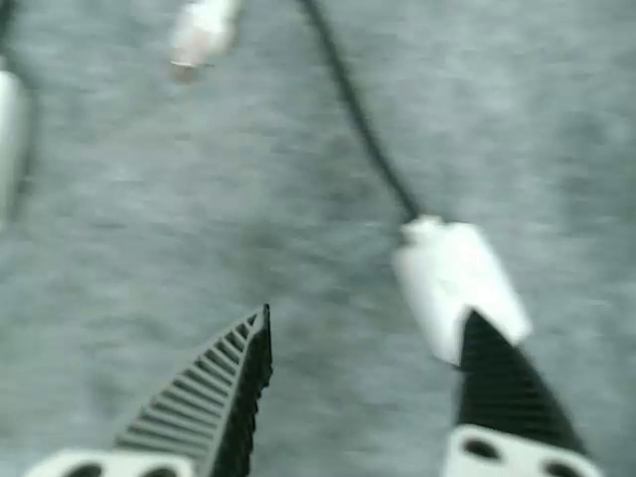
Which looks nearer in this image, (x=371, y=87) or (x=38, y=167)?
(x=38, y=167)

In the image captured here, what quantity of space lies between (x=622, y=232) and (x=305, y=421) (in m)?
0.161

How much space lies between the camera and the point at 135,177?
159 mm

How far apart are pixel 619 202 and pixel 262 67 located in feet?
0.544

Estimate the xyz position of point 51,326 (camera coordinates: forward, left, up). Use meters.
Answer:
(0.150, 0.088, -0.029)

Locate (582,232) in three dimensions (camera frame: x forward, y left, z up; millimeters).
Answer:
(196, -116, 3)

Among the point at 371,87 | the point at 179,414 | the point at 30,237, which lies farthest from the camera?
the point at 371,87

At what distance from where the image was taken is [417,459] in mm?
173

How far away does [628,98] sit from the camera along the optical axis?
206mm

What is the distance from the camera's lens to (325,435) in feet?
0.545

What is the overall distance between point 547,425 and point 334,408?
0.327 ft

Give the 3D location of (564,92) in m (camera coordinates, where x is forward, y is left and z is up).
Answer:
(0.199, -0.110, 0.065)

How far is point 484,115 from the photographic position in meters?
0.190

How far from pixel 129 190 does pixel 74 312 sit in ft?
0.149

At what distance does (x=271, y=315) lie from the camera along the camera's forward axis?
0.165m

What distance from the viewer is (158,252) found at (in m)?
0.159

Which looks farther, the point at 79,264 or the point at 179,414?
the point at 79,264

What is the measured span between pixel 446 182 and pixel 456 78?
0.147 feet

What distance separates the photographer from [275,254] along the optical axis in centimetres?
16.7

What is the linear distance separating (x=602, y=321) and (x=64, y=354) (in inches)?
8.37

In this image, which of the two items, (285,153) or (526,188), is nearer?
(285,153)

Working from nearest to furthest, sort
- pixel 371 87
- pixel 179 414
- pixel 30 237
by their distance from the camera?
pixel 179 414
pixel 30 237
pixel 371 87

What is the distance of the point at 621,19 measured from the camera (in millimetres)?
208
